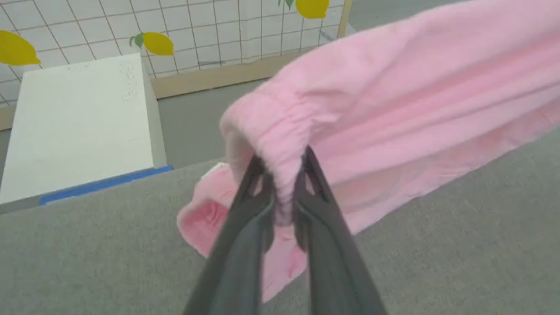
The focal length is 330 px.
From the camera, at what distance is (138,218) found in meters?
0.23

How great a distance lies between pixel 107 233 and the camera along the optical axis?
218 millimetres

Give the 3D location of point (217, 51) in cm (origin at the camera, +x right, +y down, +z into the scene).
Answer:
(-13.9, -23.8, 70.3)

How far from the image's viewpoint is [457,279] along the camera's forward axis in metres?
0.20

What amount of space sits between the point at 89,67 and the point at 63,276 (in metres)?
0.54

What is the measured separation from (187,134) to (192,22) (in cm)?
23.9

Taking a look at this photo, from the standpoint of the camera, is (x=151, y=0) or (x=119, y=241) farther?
(x=151, y=0)

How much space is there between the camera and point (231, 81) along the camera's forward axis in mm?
784

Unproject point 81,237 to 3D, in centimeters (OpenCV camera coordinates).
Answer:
(-13.2, 5.4, 21.5)

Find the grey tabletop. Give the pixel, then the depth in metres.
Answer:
(511,270), 0.210 metres

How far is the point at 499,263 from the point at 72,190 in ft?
1.70

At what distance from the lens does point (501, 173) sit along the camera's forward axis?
10.13 inches

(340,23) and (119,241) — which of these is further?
(340,23)

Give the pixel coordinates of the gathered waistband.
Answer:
[273,124]

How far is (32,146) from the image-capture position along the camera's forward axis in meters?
0.51

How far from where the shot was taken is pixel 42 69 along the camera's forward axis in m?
0.60

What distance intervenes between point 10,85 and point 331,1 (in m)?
0.68

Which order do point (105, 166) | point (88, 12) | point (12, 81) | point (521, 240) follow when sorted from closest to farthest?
point (521, 240) < point (105, 166) < point (88, 12) < point (12, 81)

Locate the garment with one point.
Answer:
(445, 77)

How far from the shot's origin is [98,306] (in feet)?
0.62
